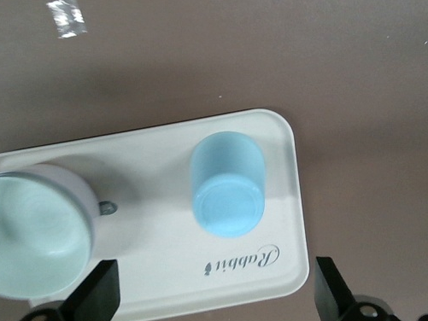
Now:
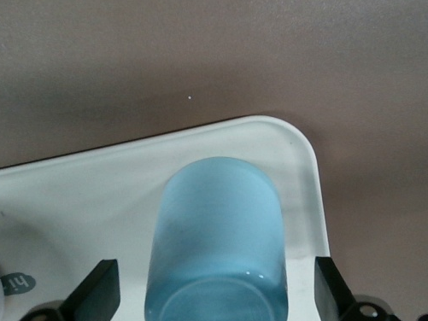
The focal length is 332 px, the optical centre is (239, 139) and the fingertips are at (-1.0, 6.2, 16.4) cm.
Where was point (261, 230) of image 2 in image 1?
[253, 167]
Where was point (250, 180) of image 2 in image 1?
[249, 145]
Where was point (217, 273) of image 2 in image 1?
[228, 182]
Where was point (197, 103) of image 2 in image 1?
[221, 99]
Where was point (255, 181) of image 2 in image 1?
[251, 145]
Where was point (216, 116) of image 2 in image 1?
[232, 108]
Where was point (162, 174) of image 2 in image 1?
[195, 141]
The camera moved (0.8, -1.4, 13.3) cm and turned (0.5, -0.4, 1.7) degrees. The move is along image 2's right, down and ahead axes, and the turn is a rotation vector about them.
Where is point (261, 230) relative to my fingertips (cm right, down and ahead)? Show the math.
Match in image 1: (253, 167)
Lens distortion: small
With the camera's turn undone = (253, 167) rotated by (-0.5, 0.4, -1.7) degrees = (256, 169)
Shift in y = 169 - 230 = -61 px
Pixels from centre = 169 - 139 = 30 px
Depth = (focal length · move down - pixels from centre · move ahead) / shift = (332 · (-1.4) - 30 · 13.3) / (-61) = (-464.8 - 399) / (-61) = -863.8 / (-61) = 14.2 cm
Right of the camera = (x - centre x) · depth / focal length = (261 - 239) · 14.2 / 332 = 0.9 cm
Down from the camera = (y - centre y) · depth / focal length = (230 - 139) · 14.2 / 332 = 3.9 cm
From the fingertips = (right, down, depth) - fingertips = (0.9, 3.9, 14.2) - (-1.0, 6.2, 16.4) = (1.9, -2.3, -2.2) cm
Would closing now pinch that exact spot? no
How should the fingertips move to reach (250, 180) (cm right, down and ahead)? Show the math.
Match in image 1: (249, 145)
Lens distortion: small
With the camera's turn undone = (249, 145) rotated by (-0.5, 0.4, -1.7) degrees = (252, 148)
Shift in y = 148 - 180 = -32 px
Pixels from centre = 148 - 139 = 9 px
Depth = (focal length · move down - pixels from centre · move ahead) / shift = (332 · (-1.4) - 9 · 13.3) / (-32) = (-464.8 - 119.7) / (-32) = -584.5 / (-32) = 18.3 cm
Right of the camera = (x - centre x) · depth / focal length = (250 - 239) · 18.3 / 332 = 0.6 cm
Down from the camera = (y - centre y) · depth / focal length = (180 - 139) · 18.3 / 332 = 2.3 cm
From the fingertips = (right, down, depth) - fingertips = (0.6, 2.3, 18.3) - (-1.0, 6.2, 16.4) = (1.6, -3.9, 1.9) cm
Would closing now pinch that exact spot? no
